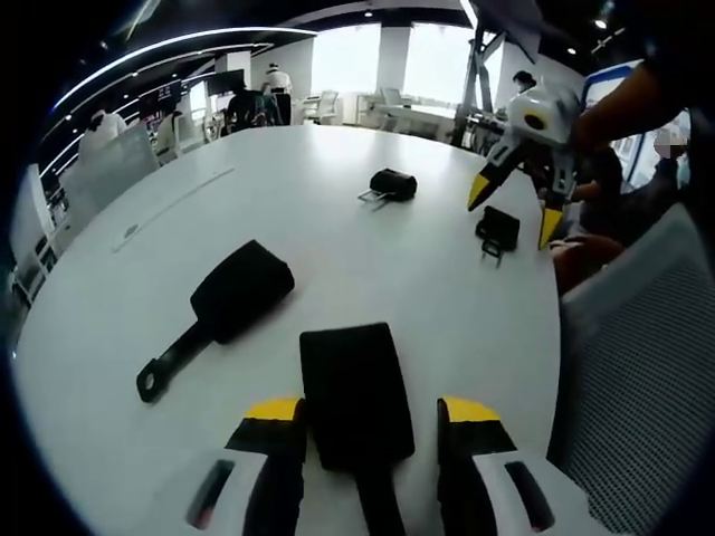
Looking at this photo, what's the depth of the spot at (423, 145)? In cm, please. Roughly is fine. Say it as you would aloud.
Fifty centimetres
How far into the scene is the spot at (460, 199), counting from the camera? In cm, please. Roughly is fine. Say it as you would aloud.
Thirty centimetres
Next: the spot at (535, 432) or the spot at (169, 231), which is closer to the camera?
The spot at (535, 432)
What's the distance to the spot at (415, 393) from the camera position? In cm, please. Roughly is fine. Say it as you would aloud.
Thirteen centimetres
